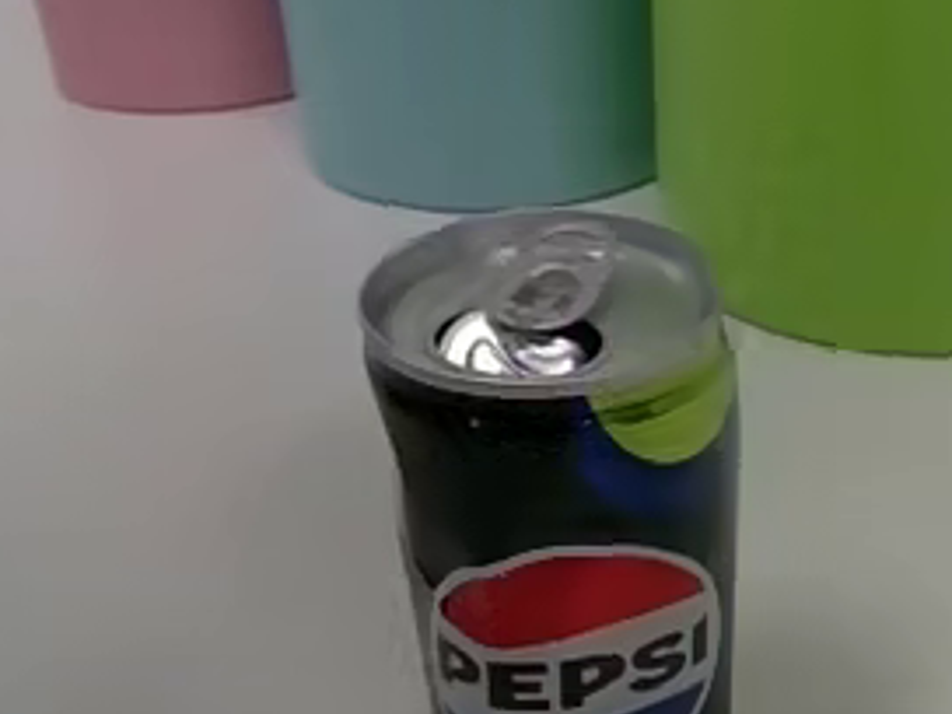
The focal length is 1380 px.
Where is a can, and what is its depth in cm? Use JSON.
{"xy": [565, 439], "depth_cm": 17.5}
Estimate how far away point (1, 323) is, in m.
0.414
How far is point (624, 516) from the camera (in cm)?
18.2
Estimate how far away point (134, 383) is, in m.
0.378
